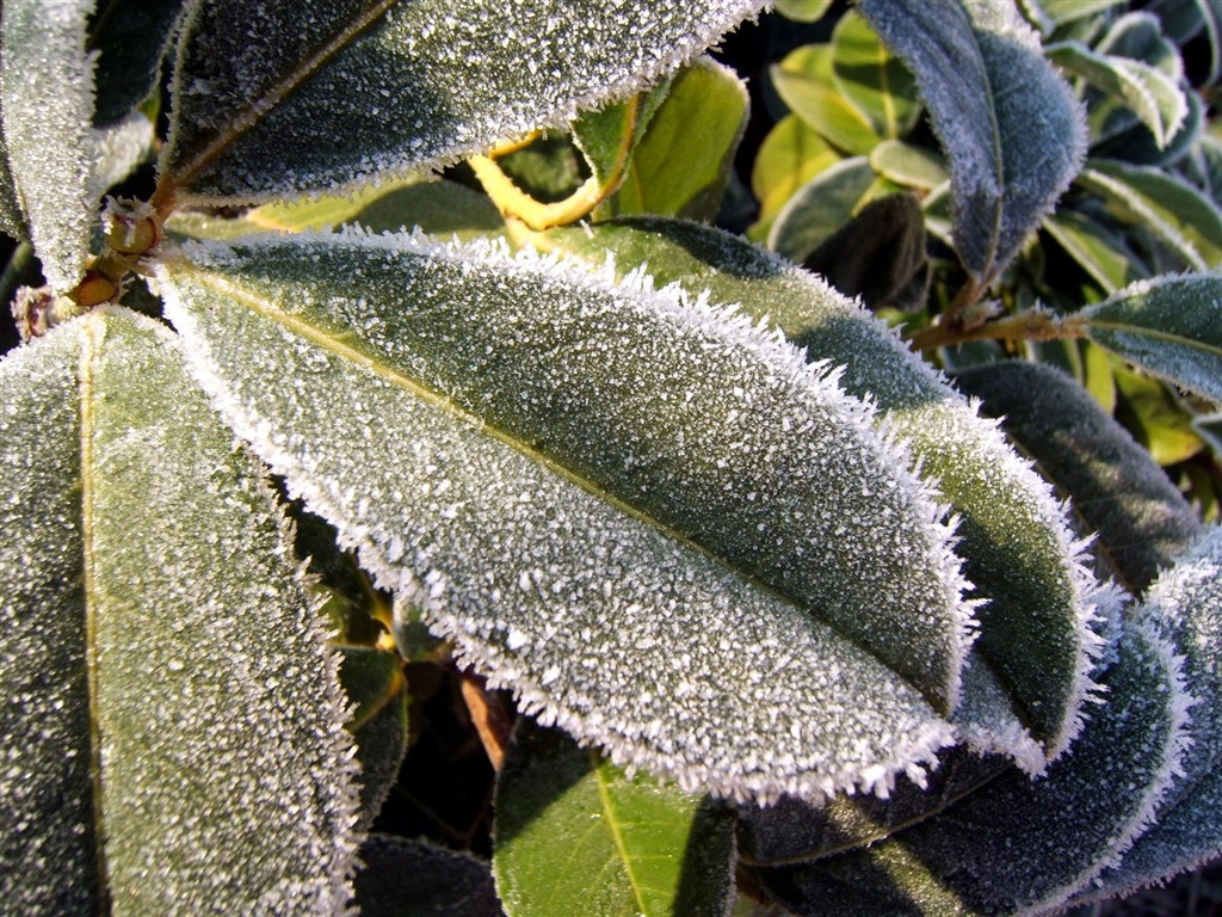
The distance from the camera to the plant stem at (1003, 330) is 217 mm.
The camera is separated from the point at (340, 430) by 136 mm.
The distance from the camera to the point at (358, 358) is 140 mm.
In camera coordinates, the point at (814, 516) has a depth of 138 mm.
